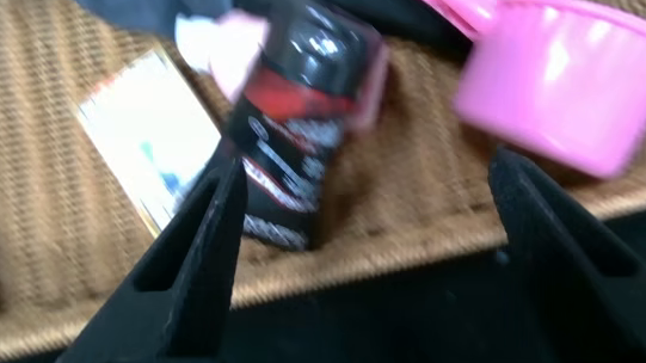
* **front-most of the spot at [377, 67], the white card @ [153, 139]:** The spot at [377, 67].
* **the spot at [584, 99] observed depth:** 15 centimetres.
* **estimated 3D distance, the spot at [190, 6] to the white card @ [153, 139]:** 8 centimetres.
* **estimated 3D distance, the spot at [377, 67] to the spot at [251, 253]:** 13 centimetres.
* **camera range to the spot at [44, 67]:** 24 centimetres.
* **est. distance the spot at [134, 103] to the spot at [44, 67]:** 8 centimetres.
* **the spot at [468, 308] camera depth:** 23 centimetres.
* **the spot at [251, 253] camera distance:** 22 centimetres.
